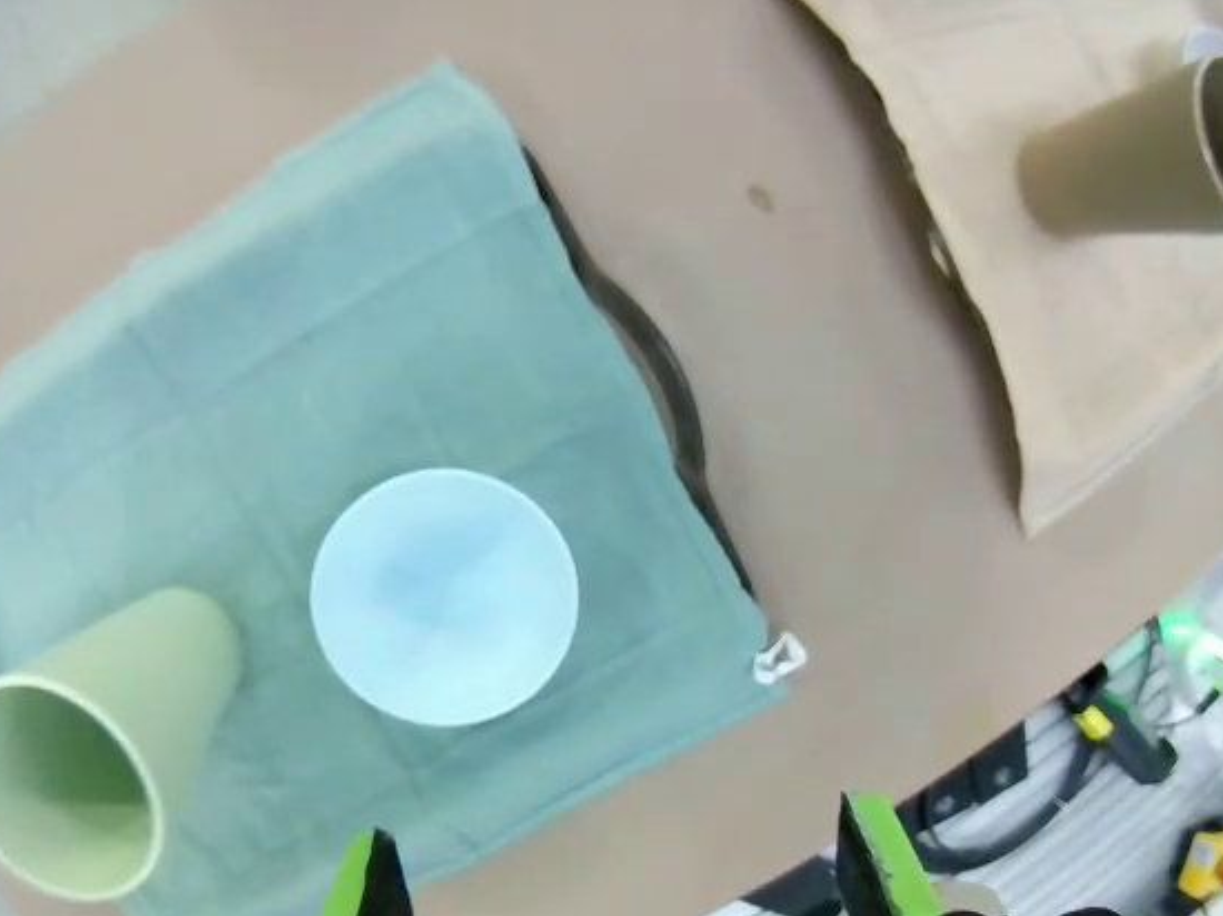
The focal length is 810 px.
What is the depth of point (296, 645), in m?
0.385
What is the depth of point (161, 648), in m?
0.302
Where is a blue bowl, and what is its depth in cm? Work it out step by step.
Position in the image: (445, 596)
Opposite edges: (310, 596), (579, 596)
Size in pixels = 579 − 310 = 269 px
True size ≈ 11.5 cm
Distance = focal length × true size ÷ size in pixels = 810 × 11.5 ÷ 269 = 34.6 cm
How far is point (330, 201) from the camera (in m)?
0.327
